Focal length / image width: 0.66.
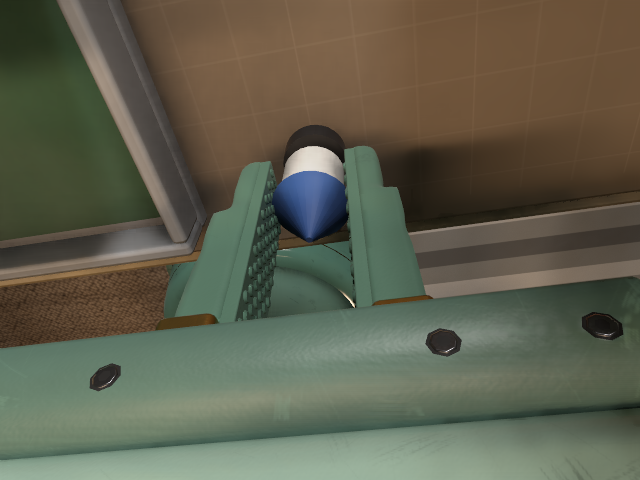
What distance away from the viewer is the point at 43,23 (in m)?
0.130

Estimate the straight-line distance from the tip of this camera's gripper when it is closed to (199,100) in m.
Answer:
0.051

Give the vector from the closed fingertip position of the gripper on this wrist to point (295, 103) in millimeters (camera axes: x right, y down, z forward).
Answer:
(-6, -29, 5)

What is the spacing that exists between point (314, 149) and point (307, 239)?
0.126 feet

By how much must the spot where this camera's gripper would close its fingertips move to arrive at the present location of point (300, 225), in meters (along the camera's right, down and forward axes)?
(-0.003, 0.017, -0.024)

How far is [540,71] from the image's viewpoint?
5.85 inches

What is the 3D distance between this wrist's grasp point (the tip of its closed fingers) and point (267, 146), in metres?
0.028

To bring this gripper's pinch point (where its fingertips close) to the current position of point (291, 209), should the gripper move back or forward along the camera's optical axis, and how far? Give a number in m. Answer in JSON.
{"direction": "back", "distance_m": 0.021}

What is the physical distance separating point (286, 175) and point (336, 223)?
0.079 ft

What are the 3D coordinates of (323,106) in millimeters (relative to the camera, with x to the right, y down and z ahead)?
(1, -49, 157)

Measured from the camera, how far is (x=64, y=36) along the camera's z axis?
5.21 inches

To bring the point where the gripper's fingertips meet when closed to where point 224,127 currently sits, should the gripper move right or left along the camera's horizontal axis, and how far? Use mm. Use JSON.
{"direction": "left", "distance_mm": 33}

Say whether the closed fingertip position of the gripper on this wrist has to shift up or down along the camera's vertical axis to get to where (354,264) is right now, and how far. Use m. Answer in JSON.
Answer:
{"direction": "down", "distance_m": 0.027}

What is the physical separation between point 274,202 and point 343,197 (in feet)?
0.073

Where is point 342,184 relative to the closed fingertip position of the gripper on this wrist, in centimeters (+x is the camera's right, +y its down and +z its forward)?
(1.0, 0.4, -1.7)

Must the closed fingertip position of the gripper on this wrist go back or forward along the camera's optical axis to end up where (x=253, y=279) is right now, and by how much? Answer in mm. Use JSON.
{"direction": "back", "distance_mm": 45}

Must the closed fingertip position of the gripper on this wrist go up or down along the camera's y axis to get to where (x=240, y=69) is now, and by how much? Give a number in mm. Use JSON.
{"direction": "up", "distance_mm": 38}

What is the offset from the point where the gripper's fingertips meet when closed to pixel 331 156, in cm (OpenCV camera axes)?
(0.7, -0.7, -0.4)

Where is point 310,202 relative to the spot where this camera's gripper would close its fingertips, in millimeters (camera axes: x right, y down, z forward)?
(0, 10, -23)

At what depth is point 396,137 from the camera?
164mm
